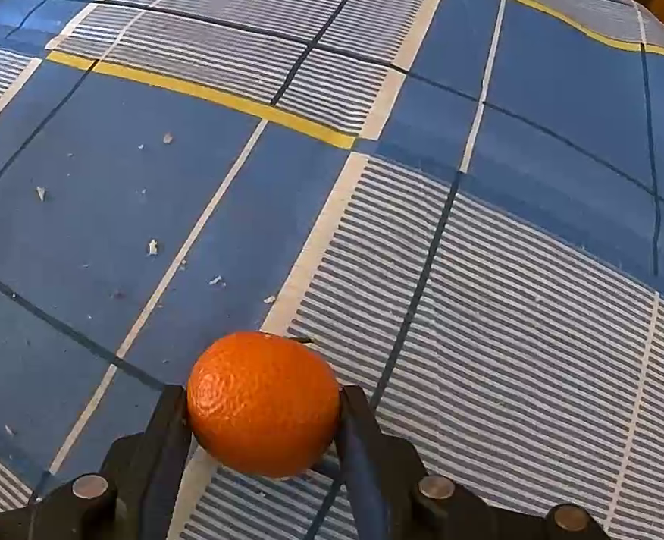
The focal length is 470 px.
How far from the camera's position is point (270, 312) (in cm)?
14.4

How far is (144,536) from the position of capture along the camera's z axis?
66 mm

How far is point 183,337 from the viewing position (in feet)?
0.456

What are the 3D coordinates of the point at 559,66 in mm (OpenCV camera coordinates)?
(121, -103, 204)

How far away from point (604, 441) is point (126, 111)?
0.225 meters

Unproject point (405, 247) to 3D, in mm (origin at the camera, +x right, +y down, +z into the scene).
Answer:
(25, -7, 157)

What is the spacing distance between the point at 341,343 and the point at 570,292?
0.087 meters

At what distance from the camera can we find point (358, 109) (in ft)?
0.592

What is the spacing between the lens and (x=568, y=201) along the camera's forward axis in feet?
0.557

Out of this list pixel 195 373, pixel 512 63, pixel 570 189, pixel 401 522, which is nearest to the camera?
pixel 401 522

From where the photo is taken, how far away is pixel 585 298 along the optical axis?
154 mm

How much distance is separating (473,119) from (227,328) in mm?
130

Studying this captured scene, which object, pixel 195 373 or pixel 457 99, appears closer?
pixel 195 373

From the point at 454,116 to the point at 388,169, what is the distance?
0.140ft

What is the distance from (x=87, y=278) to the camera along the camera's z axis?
0.144 m

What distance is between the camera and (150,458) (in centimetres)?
8.3

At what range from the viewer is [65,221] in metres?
0.152

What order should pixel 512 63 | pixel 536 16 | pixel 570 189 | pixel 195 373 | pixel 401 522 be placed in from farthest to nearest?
1. pixel 536 16
2. pixel 512 63
3. pixel 570 189
4. pixel 195 373
5. pixel 401 522

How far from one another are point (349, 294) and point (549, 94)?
0.142 metres

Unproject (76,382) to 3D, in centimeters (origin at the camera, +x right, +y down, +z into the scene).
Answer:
(-8.0, 3.6, 12.9)

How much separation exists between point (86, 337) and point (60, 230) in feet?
0.148

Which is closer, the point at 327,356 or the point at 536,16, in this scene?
the point at 327,356
